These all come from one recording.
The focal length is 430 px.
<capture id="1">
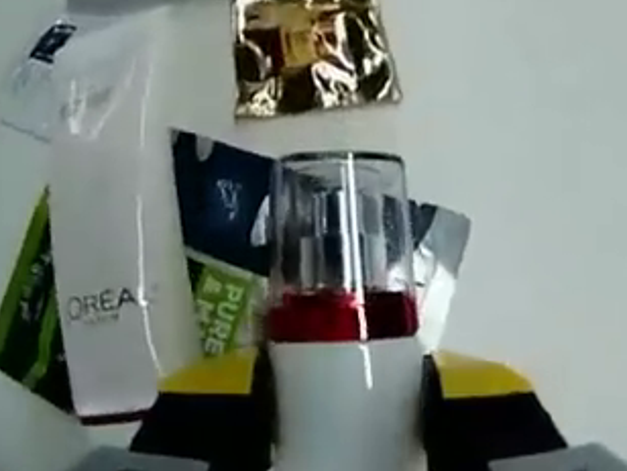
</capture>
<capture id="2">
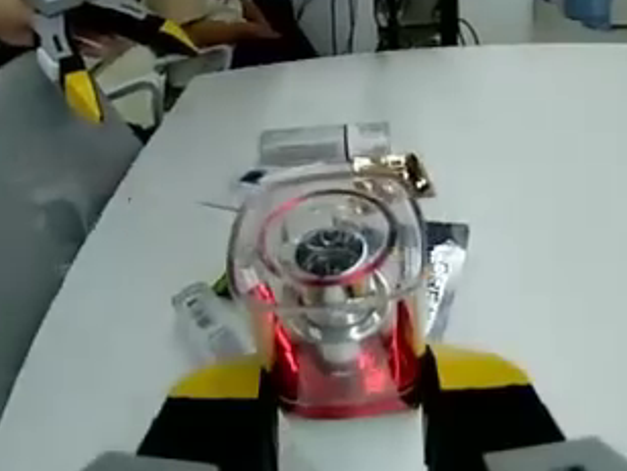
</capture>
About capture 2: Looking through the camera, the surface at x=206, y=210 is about 37.4 centimetres away.
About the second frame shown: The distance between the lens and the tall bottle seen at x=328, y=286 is 8.8 centimetres.
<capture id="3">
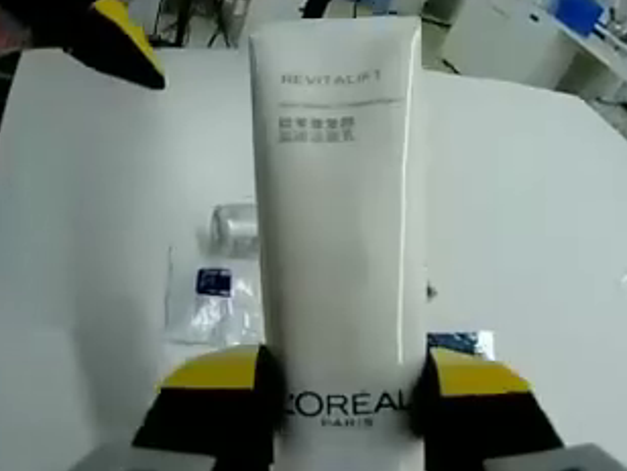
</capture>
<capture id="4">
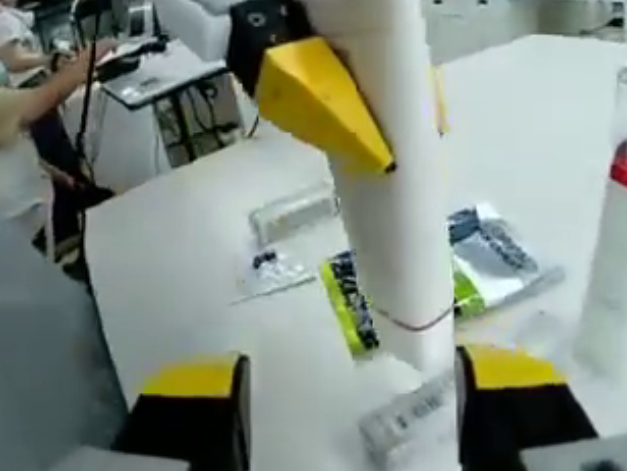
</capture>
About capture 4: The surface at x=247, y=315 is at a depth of 32.2 centimetres.
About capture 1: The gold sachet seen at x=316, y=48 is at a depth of 15.7 centimetres.
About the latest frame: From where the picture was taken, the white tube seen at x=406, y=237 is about 14.3 centimetres away.
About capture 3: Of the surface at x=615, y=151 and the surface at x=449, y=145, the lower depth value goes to the surface at x=449, y=145.
